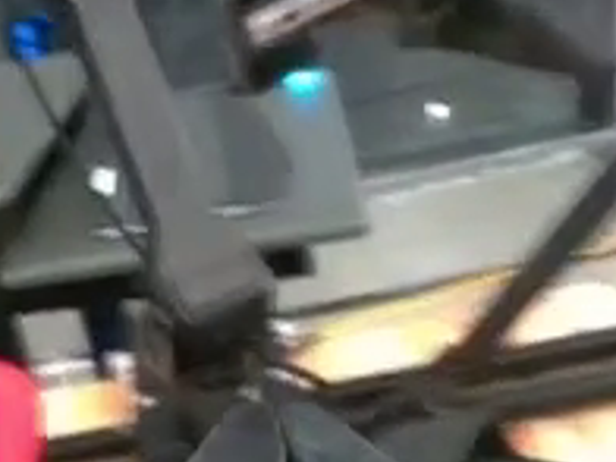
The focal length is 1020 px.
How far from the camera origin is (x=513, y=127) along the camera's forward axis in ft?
11.974

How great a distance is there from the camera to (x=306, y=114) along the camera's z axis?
1269 millimetres

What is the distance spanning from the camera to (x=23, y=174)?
98.4 centimetres

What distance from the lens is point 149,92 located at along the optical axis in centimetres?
67.1

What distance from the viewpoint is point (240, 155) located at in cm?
113.0

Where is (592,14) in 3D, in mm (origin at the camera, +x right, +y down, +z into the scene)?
(87, -67, 333)

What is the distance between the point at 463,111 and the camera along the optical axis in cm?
360.6

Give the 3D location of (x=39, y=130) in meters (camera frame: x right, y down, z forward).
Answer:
(-0.303, -0.113, 1.117)

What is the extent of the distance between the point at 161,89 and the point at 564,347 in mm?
353

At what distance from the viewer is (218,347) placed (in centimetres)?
66.5

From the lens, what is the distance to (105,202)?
3.455 feet

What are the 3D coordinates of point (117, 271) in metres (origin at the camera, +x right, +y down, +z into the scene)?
(-0.180, 0.038, 0.941)

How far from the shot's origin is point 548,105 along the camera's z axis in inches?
143.00

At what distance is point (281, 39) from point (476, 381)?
448mm

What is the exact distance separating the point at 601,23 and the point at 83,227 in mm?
745
